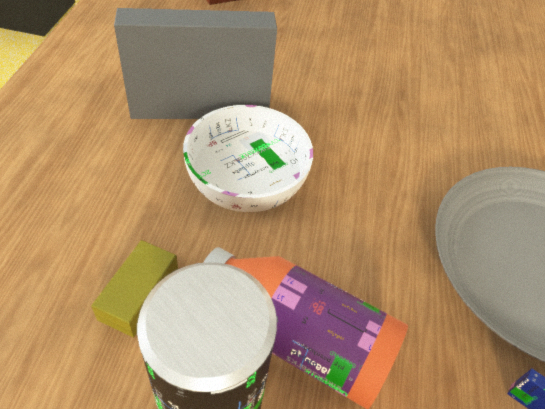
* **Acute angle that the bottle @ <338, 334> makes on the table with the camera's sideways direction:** 30°
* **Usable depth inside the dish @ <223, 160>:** 2.5 centimetres
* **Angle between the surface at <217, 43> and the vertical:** 0°
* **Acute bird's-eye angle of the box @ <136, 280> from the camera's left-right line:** 66°
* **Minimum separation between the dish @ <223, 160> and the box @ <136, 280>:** 6.5 centimetres
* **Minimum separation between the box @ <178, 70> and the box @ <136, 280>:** 15.8 centimetres
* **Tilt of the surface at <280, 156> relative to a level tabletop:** 0°
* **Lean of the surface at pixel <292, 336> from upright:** 38°
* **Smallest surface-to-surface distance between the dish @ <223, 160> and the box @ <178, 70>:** 1.1 centimetres
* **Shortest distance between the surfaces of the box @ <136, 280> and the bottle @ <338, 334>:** 2.6 centimetres
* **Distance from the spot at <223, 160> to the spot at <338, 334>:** 21.5 centimetres
